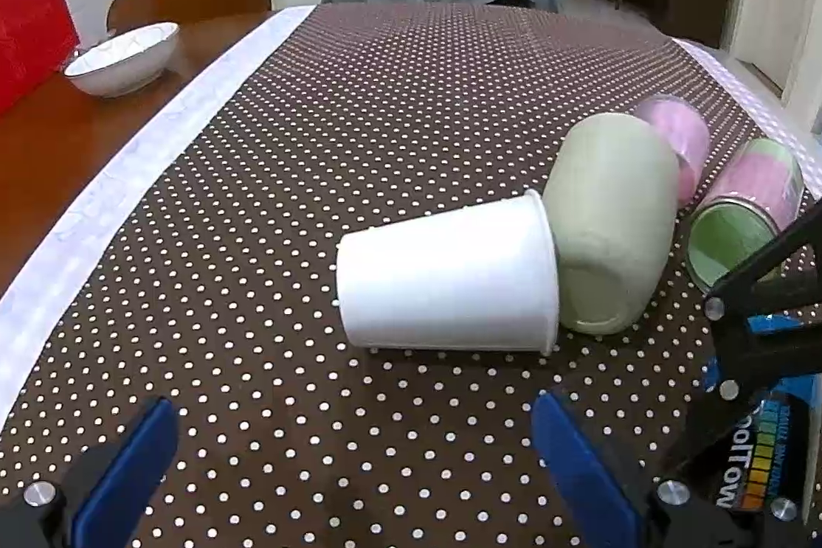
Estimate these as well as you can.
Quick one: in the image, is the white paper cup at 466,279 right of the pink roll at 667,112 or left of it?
left
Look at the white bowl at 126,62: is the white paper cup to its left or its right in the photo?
right
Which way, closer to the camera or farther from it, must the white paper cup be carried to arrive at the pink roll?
farther
